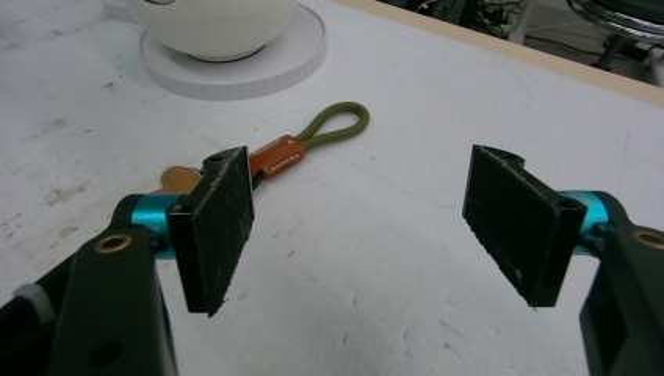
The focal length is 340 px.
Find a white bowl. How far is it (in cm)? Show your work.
Location: (218, 30)
Edges: (147, 30), (282, 30)
Apparent size = 282 - 147 = 135 px
True size ~ 10.0 cm
Distance = focal length * true size / apparent size = 340 * 10.0 / 135 = 25.2 cm
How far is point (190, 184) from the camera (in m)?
0.203
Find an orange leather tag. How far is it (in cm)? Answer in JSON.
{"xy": [284, 151], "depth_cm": 21.9}
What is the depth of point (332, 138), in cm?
23.7
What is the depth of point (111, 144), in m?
0.235
